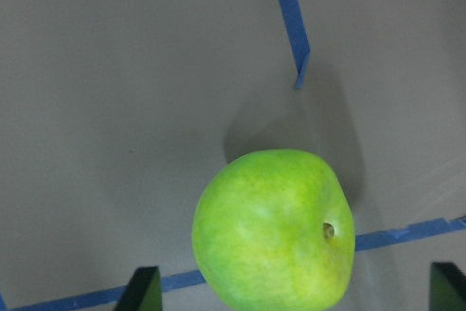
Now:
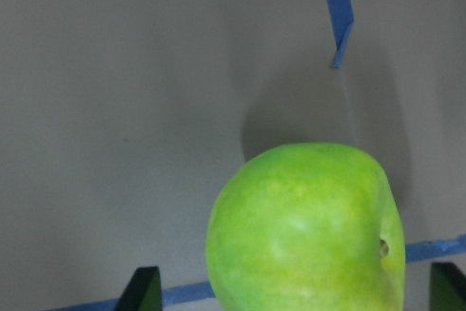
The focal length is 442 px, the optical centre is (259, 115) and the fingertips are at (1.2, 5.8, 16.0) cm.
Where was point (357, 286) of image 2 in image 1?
[301, 256]
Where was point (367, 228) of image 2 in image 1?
[310, 213]
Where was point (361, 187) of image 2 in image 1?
[306, 182]
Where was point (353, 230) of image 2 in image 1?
[297, 213]
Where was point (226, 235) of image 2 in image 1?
[205, 221]
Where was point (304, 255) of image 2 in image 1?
[260, 232]
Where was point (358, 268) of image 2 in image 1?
[302, 241]
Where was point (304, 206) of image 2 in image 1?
[261, 196]
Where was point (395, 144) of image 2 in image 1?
[348, 149]
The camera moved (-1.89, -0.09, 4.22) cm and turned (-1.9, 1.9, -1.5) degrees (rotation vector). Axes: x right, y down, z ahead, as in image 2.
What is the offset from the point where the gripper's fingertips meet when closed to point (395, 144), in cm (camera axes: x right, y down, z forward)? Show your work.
Match in image 1: (348, 149)
Lens distortion: small
With the camera's turn undone = (348, 149) rotated by (1.9, -1.9, 1.5) degrees = (332, 136)
Disparity in x = 332 − 395 = -63 px
Pixels from centre = 332 − 259 = 73 px
Depth = (focal length × move right − pixels from centre × move ahead) ÷ disparity = (442 × (-1.89) − 73 × 4.22) ÷ (-63) = (-835.38 − 308.06) ÷ (-63) = -1143.44 ÷ (-63) = 18.1 cm
Right of the camera = (x − centre x) × depth ÷ focal length = (395 − 259) × 18.1 ÷ 442 = 5.6 cm
Down from the camera = (y − centre y) × depth ÷ focal length = (144 − 115) × 18.1 ÷ 442 = 1.2 cm
From the fingertips = (right, down, depth) − fingertips = (5.6, 1.2, 18.1) − (1.2, 5.8, 16.0) = (4.4, -4.6, 2.1) cm
Between the fingers? no
